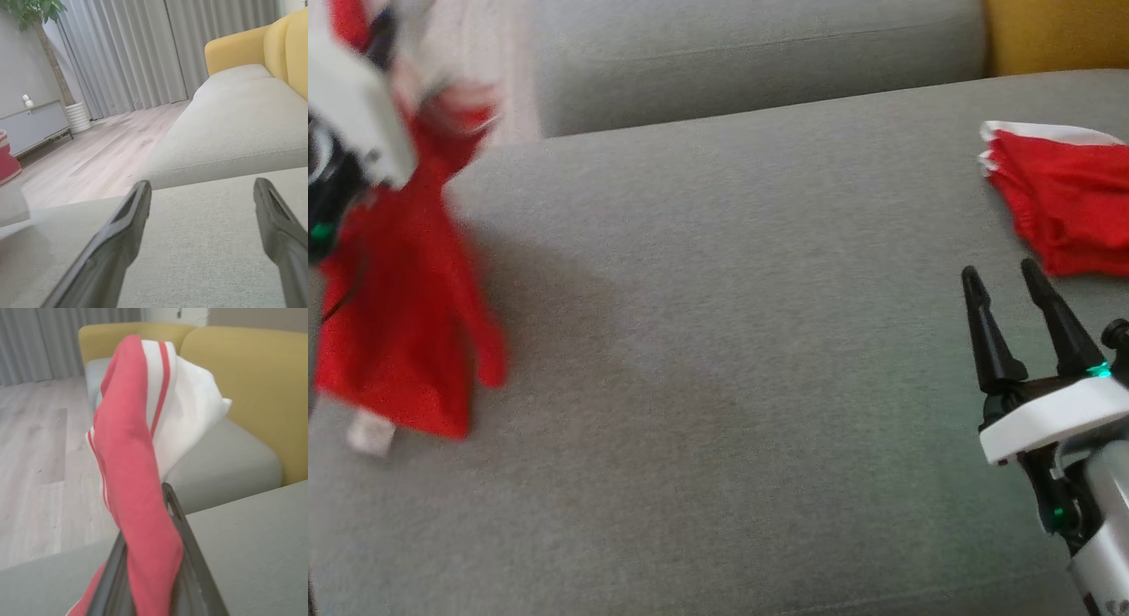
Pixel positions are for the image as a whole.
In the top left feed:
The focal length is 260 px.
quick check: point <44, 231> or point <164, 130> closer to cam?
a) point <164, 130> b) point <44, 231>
b
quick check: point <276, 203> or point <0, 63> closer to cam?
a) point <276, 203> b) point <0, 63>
a
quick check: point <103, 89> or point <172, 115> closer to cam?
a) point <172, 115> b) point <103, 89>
a
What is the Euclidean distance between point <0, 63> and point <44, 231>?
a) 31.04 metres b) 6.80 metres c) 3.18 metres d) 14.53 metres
c
